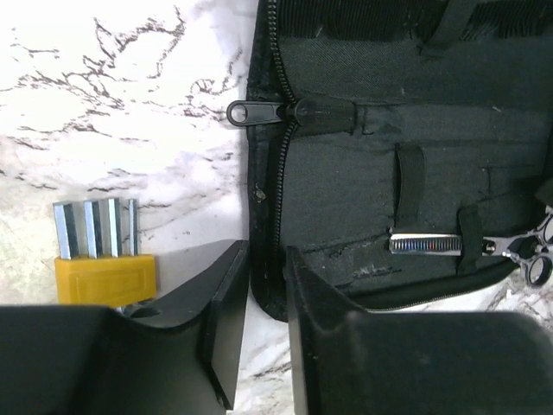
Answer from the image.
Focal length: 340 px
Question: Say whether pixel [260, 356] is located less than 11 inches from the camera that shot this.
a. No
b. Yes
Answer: b.

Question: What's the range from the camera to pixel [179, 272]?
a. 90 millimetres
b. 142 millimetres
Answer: b.

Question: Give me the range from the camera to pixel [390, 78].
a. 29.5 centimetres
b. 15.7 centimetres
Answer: b.

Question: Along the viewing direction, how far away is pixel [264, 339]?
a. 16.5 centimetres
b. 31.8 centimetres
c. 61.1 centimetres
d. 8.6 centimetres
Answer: a.

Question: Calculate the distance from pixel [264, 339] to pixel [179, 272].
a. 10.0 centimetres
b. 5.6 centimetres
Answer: b.

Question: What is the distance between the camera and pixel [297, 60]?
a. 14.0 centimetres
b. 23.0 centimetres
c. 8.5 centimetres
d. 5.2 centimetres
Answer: a.

